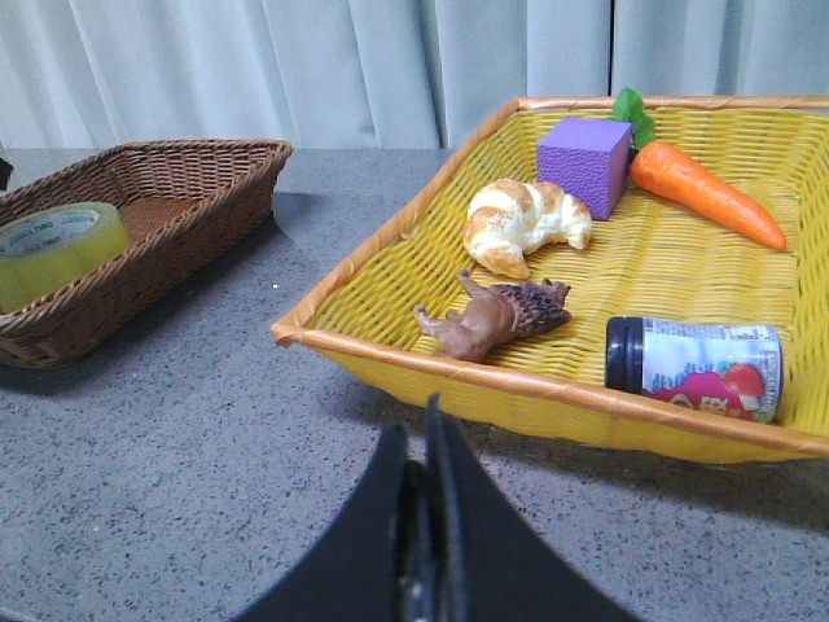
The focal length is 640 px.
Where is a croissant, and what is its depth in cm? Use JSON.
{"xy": [513, 217], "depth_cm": 46.8}
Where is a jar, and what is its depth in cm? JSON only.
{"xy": [713, 368], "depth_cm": 30.5}
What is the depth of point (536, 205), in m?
0.48
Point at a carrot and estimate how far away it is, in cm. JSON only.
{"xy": [663, 169], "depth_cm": 50.7}
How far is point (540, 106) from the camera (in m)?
0.59
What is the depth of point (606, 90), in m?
0.68
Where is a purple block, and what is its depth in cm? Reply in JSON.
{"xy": [583, 154], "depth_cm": 49.6}
